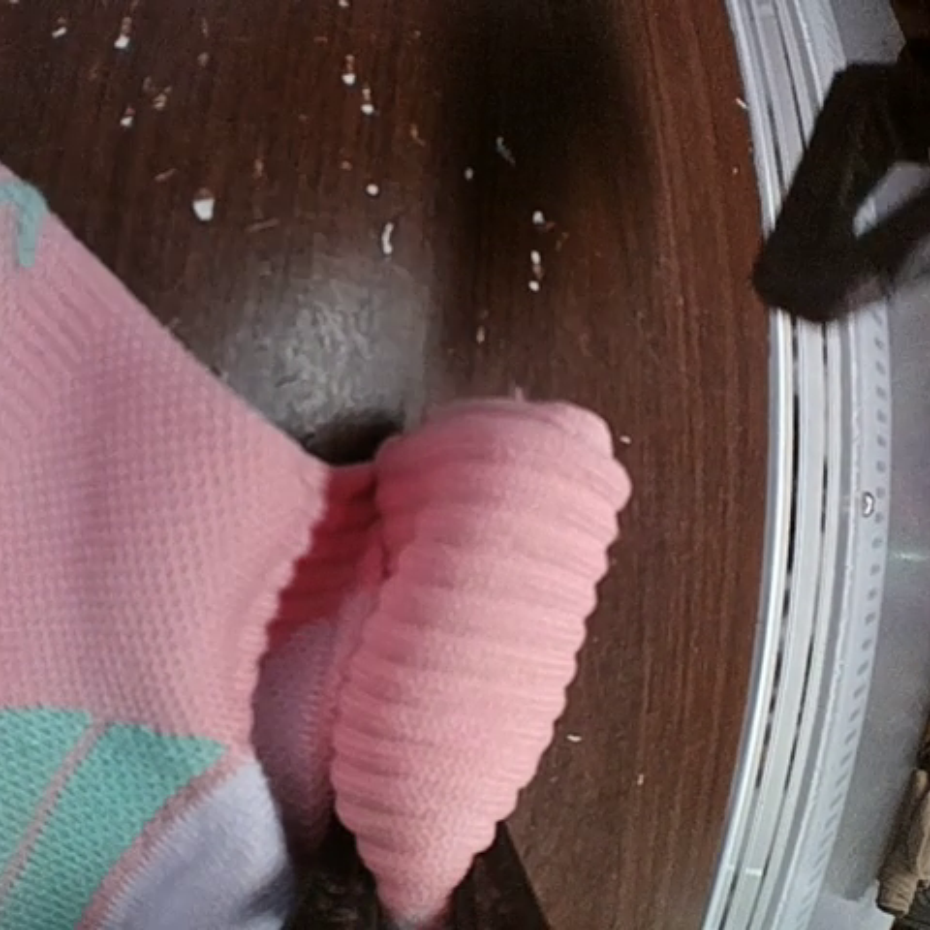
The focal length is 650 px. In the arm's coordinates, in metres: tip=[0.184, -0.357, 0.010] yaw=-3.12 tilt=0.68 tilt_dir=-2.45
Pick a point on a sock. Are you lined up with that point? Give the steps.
Sock: pixel (70, 582)
Where the gripper would land if lowered vertically: (380, 793)
Error right in the picture: about -0.047 m
Error up in the picture: about 0.042 m
Picture right, in the arm's axes = (cos(yaw), sin(yaw)) = (cos(-3.12), sin(-3.12)) = (-1.000, -0.022)
Picture up, in the arm's axes = (-sin(yaw), cos(yaw)) = (0.022, -1.000)
Move = error right * picture right + error up * picture up = -0.047 * (-1.000, -0.022) + 0.042 * (0.022, -1.000) = (0.048, -0.041) m
Target = tip + move = (0.184, -0.357) + (0.048, -0.041) = (0.232, -0.398) m
Distance to move = sqrt(0.048^2 + (-0.041)^2) = 0.063 m
Lined up (within 0.02 m)? 0.063 >= 0.02, so no
